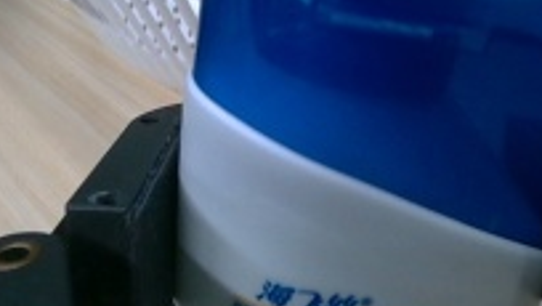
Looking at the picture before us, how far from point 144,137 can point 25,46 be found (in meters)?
0.236

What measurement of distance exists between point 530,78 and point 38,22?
0.283 metres

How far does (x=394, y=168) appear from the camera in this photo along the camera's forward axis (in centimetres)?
6.9

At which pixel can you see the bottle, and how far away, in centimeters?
[370,182], 6.9 centimeters

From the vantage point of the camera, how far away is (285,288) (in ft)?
0.244

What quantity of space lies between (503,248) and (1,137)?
0.245m

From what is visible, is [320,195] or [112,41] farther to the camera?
[112,41]

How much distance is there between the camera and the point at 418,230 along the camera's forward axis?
0.071 m

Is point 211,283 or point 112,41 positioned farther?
point 112,41

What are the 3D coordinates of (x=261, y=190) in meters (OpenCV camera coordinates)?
(-0.001, 0.004, 0.071)

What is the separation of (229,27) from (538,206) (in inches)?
1.82

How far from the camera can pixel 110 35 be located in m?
0.231

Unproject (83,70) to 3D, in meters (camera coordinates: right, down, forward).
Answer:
(-0.089, -0.040, 0.276)

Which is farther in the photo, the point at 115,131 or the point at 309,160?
the point at 115,131

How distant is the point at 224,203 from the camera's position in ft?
0.245

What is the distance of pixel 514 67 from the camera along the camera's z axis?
67 mm

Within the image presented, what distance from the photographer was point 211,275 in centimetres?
7.9

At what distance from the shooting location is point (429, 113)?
0.221 ft
